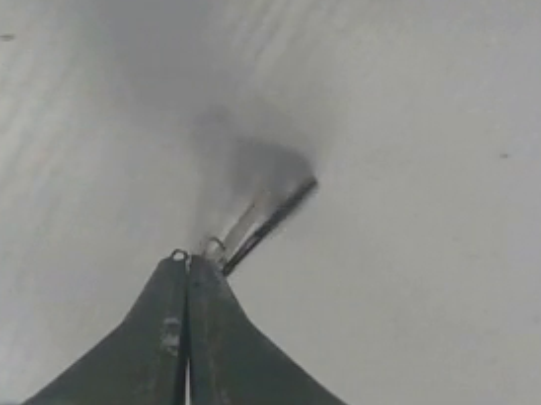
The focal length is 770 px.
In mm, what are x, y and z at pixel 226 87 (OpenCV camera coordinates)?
(-11, -28, 188)

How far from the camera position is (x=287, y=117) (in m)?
0.19

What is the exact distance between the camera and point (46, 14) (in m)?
0.17

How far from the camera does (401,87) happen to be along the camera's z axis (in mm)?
195

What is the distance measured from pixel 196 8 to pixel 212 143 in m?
0.03

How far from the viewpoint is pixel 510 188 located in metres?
0.21

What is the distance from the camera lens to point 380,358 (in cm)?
23.2

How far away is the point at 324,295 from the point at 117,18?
0.314 feet

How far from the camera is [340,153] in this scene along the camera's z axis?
0.20m

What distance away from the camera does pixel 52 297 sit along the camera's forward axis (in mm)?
207

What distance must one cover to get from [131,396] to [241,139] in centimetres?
11.9

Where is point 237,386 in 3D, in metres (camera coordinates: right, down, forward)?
(-0.004, 0.020, 0.086)

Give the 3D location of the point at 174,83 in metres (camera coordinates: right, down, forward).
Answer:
(-0.023, -0.029, 0.185)

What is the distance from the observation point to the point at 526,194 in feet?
0.70

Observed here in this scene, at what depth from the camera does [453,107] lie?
0.20m

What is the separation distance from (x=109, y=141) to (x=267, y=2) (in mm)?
51

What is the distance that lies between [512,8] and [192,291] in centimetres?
11.4

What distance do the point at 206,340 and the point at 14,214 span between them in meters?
0.11
